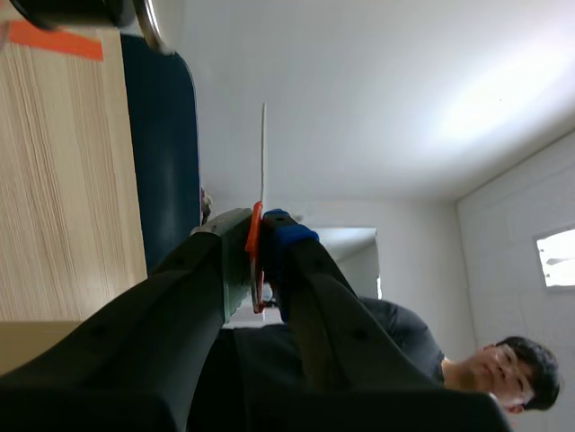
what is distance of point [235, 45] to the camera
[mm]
It's 1374 mm away.
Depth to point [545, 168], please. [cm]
Roughly 213.5 cm from the viewpoint.
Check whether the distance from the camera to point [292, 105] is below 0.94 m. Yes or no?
No
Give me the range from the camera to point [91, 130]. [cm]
It's roughly 36.1 cm from the lens.
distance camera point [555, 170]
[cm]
Depth: 206.9 cm.
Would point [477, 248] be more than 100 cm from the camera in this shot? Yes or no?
Yes
